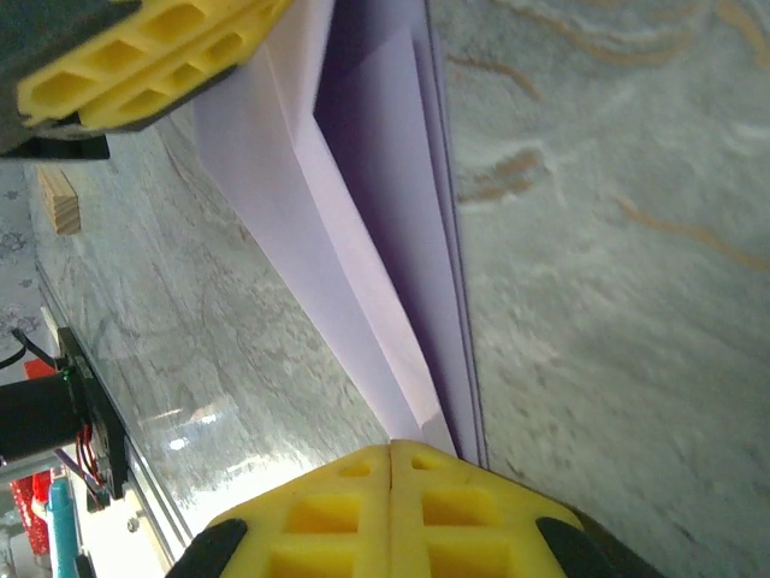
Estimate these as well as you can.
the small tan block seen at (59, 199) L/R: Left.
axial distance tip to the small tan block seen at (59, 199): 244 millimetres.
